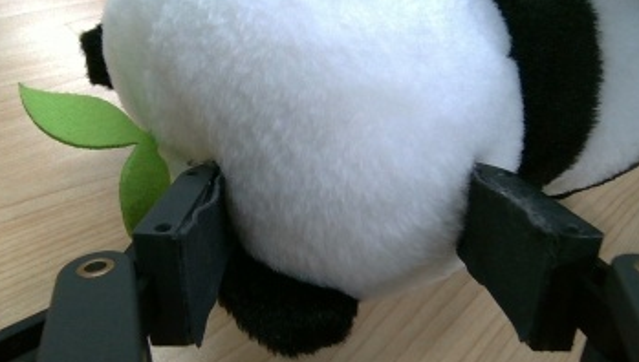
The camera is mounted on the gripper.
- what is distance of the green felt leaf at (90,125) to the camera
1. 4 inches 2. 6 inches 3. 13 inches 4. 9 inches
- 1
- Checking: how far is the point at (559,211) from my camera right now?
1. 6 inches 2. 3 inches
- 2
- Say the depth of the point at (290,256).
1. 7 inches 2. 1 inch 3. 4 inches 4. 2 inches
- 3
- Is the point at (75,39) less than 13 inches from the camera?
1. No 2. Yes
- 2
